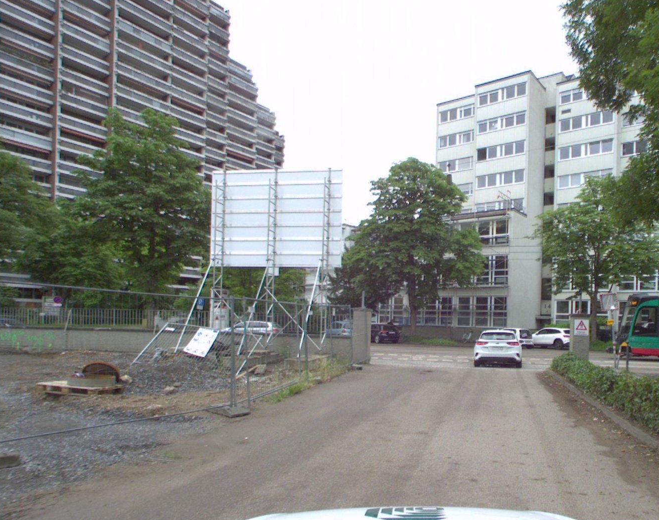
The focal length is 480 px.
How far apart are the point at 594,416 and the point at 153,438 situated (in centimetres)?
661

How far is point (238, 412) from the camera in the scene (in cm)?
810

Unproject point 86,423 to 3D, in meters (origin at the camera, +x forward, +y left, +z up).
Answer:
(7.63, 3.58, -2.46)

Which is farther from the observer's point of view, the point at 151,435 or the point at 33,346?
the point at 33,346

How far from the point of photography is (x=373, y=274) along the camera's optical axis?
37.9 m

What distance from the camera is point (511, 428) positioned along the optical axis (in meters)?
6.51

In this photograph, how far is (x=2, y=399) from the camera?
31.7 feet

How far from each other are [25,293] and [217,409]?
214ft

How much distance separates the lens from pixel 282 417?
7796mm

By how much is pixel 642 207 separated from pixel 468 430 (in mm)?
4330

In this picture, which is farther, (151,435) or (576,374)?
(576,374)

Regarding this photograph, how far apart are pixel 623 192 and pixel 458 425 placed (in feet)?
14.0

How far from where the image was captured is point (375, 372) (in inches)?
553

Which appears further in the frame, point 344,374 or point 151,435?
point 344,374

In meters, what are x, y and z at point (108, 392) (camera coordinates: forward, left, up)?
(9.57, 4.08, -2.51)

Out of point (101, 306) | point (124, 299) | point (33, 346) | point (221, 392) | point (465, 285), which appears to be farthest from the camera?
point (101, 306)

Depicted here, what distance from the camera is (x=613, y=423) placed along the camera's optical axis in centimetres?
649

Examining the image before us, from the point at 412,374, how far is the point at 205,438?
8419 mm

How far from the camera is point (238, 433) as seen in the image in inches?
271

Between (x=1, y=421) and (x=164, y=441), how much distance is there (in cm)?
304

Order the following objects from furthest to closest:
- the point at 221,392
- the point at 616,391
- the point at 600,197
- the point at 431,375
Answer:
the point at 431,375 > the point at 221,392 > the point at 616,391 > the point at 600,197

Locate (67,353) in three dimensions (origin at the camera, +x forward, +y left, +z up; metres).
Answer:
(18.90, 9.37, -3.45)

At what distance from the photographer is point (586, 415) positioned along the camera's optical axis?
7184 millimetres
